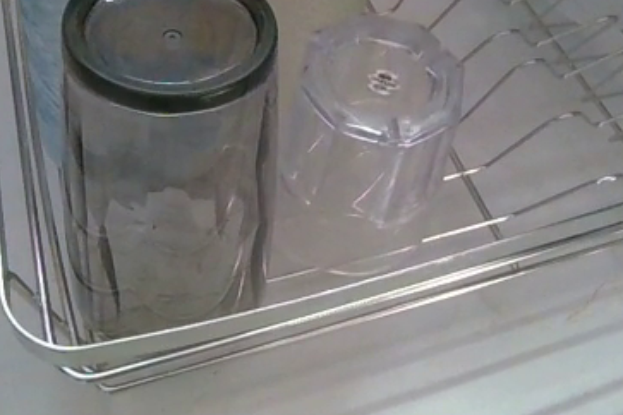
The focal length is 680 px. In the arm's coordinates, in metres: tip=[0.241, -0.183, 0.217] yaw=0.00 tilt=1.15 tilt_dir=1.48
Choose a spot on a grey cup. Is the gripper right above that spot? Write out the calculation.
Grey cup: pixel (169, 174)
Spot straight below the gripper: below the picture
Error right in the picture ≈ -0.030 m
Error up in the picture ≈ 0.080 m
Picture right, in the arm's axes = (cos(yaw), sin(yaw)) = (cos(0.00), sin(0.00)) = (1.000, 0.000)
Picture up, in the arm's axes = (-sin(yaw), cos(yaw)) = (0.000, 1.000)
Move = error right · picture right + error up · picture up = -0.030 · (1.000, 0.000) + 0.080 · (0.000, 1.000) = (-0.030, 0.080) m
Goal = tip + move = (0.241, -0.183) + (-0.030, 0.080) = (0.211, -0.103) m
Length of the move = √((-0.030)² + 0.080²) = 0.085 m
Lined up (within 0.02 m)? 0.085 ≥ 0.02, so no
